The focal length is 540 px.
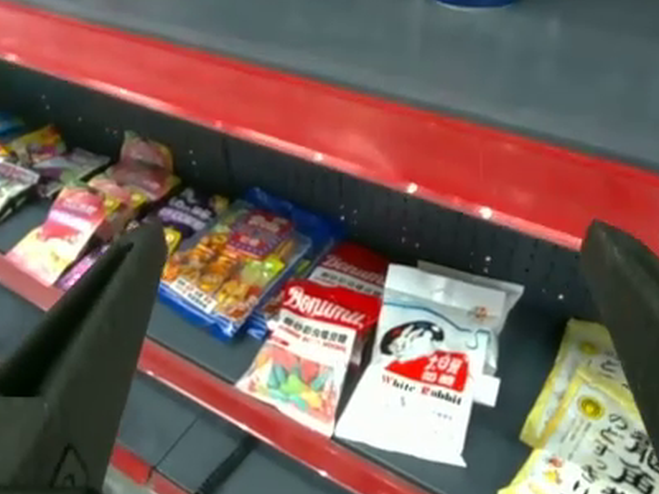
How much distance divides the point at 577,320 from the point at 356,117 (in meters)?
0.522

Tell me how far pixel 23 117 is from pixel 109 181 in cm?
37.8

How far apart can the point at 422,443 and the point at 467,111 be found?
0.407m

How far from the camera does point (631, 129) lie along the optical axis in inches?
10.03

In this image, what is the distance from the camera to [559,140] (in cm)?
24.9

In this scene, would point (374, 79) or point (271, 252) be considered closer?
point (374, 79)

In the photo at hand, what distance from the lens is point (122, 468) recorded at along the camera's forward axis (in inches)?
39.36

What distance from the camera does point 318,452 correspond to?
595 millimetres

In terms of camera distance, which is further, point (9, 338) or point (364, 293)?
point (9, 338)

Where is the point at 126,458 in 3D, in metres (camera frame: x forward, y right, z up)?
(1.004, -0.377, -0.396)

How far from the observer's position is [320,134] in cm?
30.4

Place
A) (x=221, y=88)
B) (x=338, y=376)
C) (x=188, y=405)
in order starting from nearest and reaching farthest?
(x=221, y=88) < (x=338, y=376) < (x=188, y=405)

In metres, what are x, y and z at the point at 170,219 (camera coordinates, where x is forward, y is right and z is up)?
(0.838, -0.242, 0.041)

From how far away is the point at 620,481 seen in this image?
1.737 ft

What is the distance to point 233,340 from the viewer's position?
26.95 inches

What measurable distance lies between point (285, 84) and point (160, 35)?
10.7 cm

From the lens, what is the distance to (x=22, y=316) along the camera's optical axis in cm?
121.4

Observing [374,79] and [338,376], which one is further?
[338,376]

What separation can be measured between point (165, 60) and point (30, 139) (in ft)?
2.735

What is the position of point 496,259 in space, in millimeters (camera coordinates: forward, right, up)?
(705, 219, -17)

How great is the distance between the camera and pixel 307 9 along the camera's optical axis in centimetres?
38.6

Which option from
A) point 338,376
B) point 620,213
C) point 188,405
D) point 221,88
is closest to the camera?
point 620,213

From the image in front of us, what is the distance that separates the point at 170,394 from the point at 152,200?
0.413 metres
